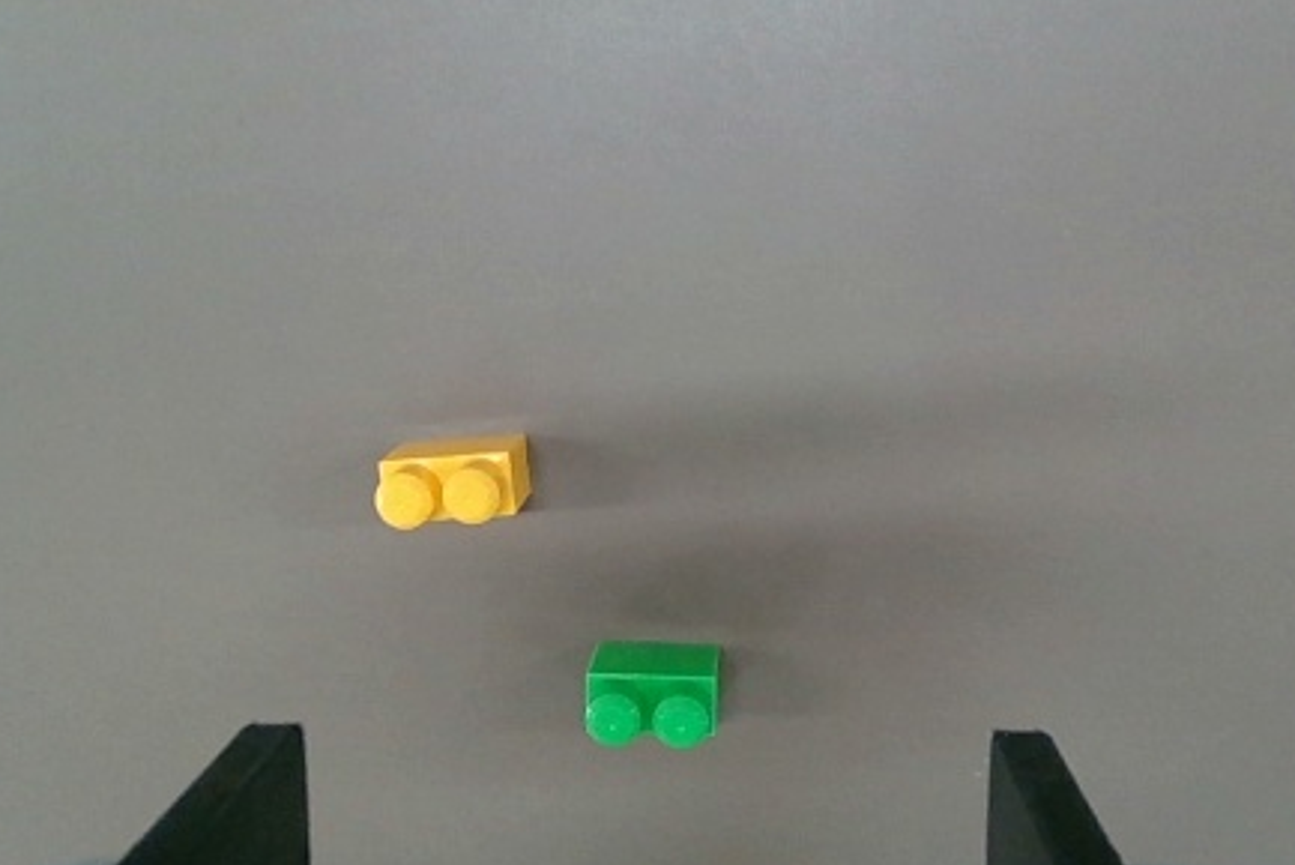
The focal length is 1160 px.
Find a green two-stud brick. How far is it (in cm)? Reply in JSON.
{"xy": [647, 686], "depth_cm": 54.9}
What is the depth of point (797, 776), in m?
0.600
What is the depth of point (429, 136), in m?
0.555
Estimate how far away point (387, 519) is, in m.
0.530
